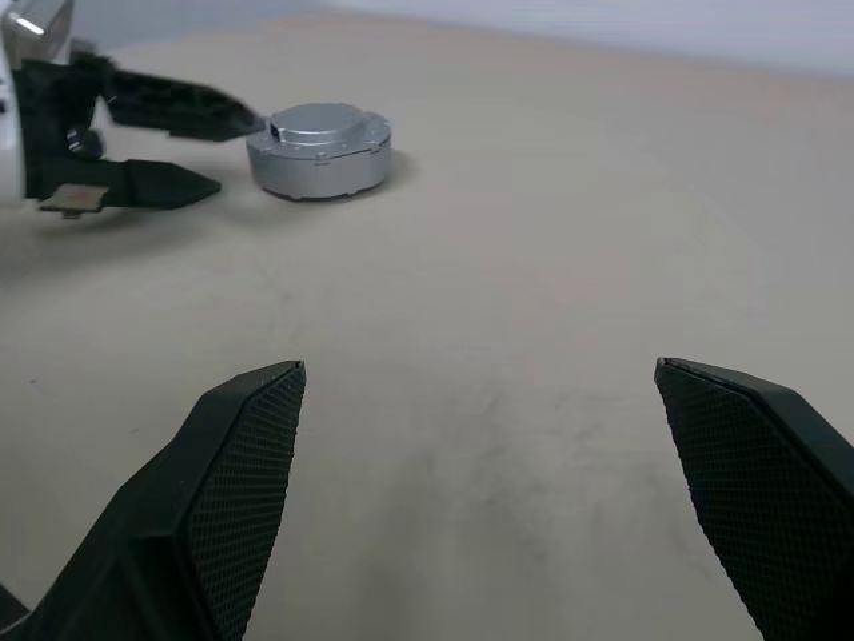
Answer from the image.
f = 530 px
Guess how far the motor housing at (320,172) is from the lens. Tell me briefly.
The motor housing at (320,172) is at a depth of 0.313 m.

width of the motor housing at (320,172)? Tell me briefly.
A gripper closing on the motor housing at (320,172) needs an opening of about 0.087 m.

